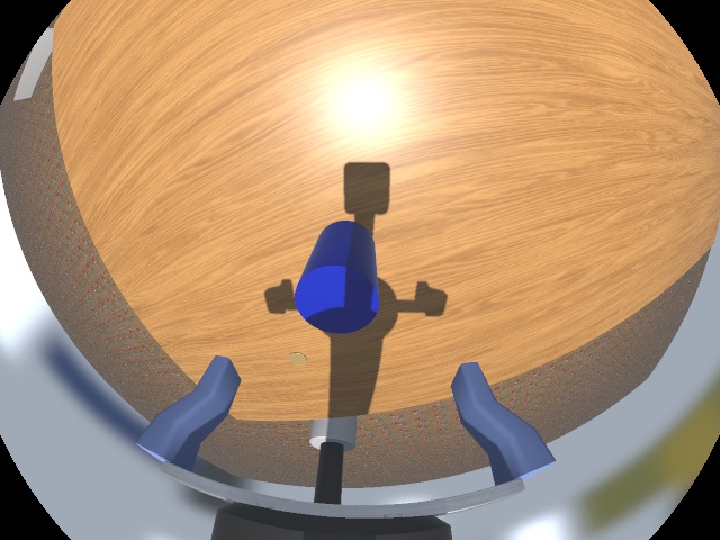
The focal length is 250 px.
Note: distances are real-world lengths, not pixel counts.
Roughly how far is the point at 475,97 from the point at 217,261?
0.273 metres

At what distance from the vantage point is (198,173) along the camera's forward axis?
6.88 inches

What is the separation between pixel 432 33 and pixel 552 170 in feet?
0.513

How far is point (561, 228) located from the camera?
19.0cm

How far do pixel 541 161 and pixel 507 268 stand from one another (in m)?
0.109

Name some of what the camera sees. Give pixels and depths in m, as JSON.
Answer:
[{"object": "coin", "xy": [298, 358], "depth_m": 0.279}, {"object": "cylinder", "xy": [340, 280], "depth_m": 0.134}]

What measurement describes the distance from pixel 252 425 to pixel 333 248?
240.5 centimetres

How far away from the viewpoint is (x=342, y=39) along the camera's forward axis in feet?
0.409

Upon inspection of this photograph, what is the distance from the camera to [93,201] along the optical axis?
0.582 feet

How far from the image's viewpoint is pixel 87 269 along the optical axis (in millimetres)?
1021

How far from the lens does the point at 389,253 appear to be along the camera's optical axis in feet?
0.691

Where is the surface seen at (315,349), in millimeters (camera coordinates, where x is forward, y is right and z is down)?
(272, -51, 92)

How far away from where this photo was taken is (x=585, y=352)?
1299mm

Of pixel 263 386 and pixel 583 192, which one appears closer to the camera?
pixel 583 192

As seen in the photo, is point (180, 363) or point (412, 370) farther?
point (180, 363)

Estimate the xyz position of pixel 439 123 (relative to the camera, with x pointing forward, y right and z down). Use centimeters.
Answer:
(15.6, 6.0, -11.0)

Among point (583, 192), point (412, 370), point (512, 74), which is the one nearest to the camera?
point (512, 74)

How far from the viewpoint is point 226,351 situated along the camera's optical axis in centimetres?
28.5
